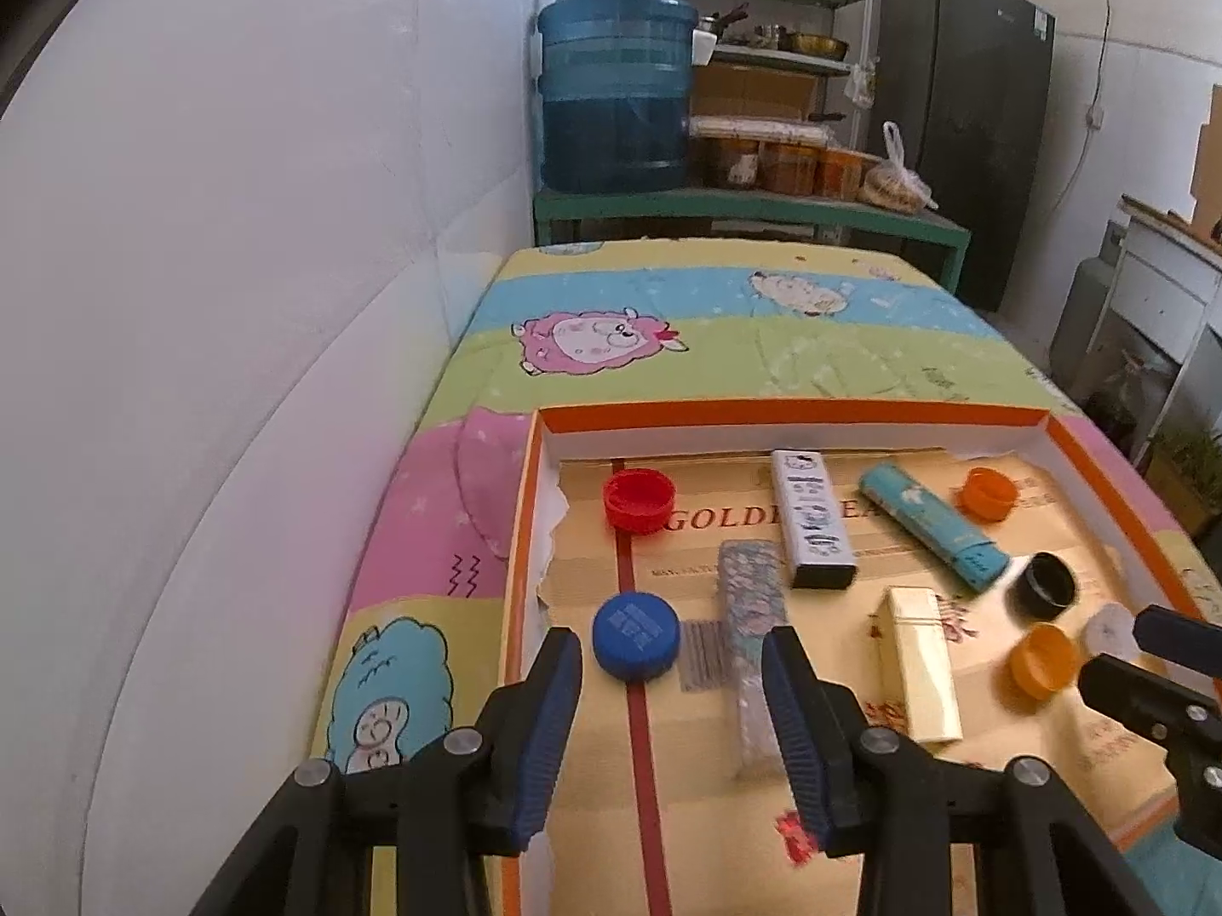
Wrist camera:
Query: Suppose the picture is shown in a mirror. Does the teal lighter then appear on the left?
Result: yes
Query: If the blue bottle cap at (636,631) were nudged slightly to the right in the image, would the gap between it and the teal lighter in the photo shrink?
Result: yes
